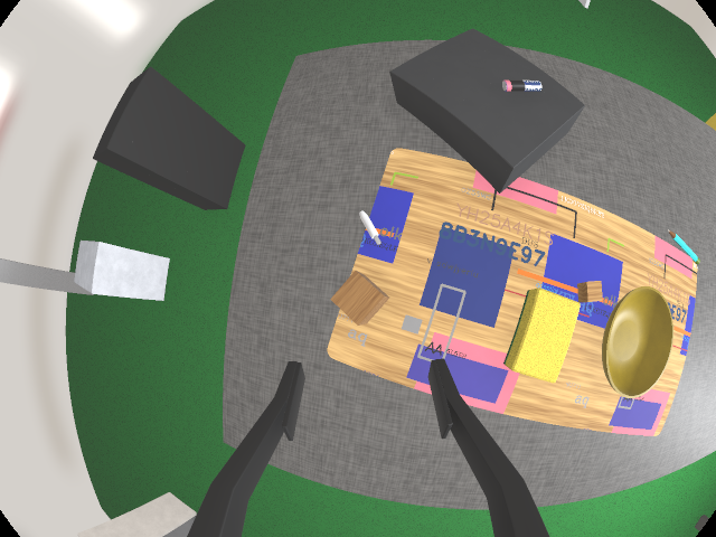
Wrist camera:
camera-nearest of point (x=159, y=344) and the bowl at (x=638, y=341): the bowl at (x=638, y=341)
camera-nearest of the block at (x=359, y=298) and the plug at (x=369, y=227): the block
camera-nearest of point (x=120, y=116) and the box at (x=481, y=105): the box at (x=481, y=105)
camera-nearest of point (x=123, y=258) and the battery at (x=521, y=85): the battery at (x=521, y=85)
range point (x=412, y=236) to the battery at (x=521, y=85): 23.5 centimetres
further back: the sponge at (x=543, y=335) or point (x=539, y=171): point (x=539, y=171)
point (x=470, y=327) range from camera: 27.9 centimetres
